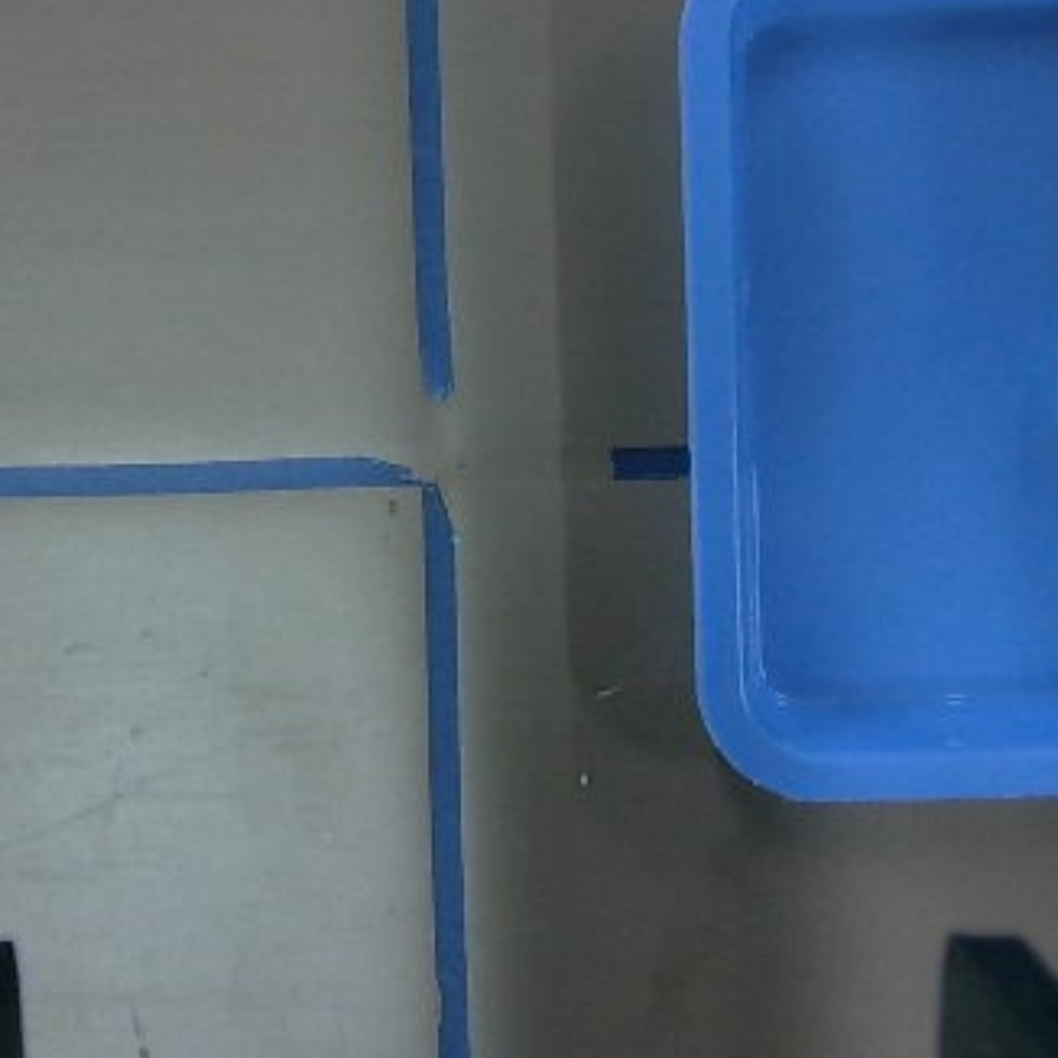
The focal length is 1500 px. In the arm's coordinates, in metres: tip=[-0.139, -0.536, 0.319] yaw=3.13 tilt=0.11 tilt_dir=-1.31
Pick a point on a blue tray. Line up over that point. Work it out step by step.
Blue tray: at (994, 131)
Going straight down, the gripper lands at: (449, 581)
Error right in the picture: about 0.172 m
Error up in the picture: about 0.140 m
Picture right, in the arm's axes = (cos(yaw), sin(yaw)) = (cos(3.13), sin(3.13)) = (-1.000, 0.012)
Picture up, in the arm's axes = (-sin(yaw), cos(yaw)) = (-0.012, -1.000)
Move = error right * picture right + error up * picture up = 0.172 * (-1.000, 0.012) + 0.140 * (-0.012, -1.000) = (-0.174, -0.138) m
Target = tip + move = (-0.139, -0.536) + (-0.174, -0.138) = (-0.313, -0.674) m
Distance to move = sqrt((-0.174)^2 + (-0.138)^2) = 0.222 m
Lined up before the move (within 0.02 m)? 0.222 >= 0.02, so no
